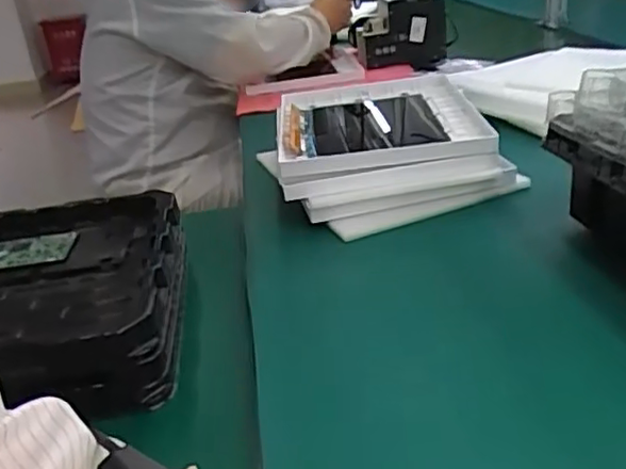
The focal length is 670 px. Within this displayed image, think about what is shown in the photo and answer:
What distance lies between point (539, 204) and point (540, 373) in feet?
0.735

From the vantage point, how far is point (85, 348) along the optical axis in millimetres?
528

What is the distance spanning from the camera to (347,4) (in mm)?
1836

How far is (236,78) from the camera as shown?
5.052ft

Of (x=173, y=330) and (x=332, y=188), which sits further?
(x=332, y=188)

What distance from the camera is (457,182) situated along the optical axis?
2.685ft

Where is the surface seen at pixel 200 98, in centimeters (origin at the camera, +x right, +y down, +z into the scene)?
(-28.4, -34.3, 169.1)

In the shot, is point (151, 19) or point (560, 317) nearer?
point (560, 317)

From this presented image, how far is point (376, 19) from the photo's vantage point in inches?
70.83

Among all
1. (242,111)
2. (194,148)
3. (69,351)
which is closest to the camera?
(69,351)

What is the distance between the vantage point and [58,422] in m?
0.315

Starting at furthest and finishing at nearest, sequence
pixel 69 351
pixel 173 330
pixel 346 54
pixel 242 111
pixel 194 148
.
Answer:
pixel 346 54, pixel 194 148, pixel 242 111, pixel 173 330, pixel 69 351

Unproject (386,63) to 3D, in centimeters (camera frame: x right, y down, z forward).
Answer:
(19.1, -44.1, 172.8)

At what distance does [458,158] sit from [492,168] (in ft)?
0.148

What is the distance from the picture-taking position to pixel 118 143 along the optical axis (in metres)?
1.629

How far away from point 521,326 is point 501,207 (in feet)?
0.535

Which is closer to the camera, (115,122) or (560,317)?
(560,317)

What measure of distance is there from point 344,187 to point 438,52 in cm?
96.8

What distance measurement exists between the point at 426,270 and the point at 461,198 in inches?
4.74

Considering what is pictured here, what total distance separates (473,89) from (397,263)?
0.607 metres

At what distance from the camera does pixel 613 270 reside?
66.9cm

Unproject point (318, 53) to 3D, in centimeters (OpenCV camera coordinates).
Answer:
(1.6, -49.9, 185.1)

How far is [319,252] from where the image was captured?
77.2 centimetres
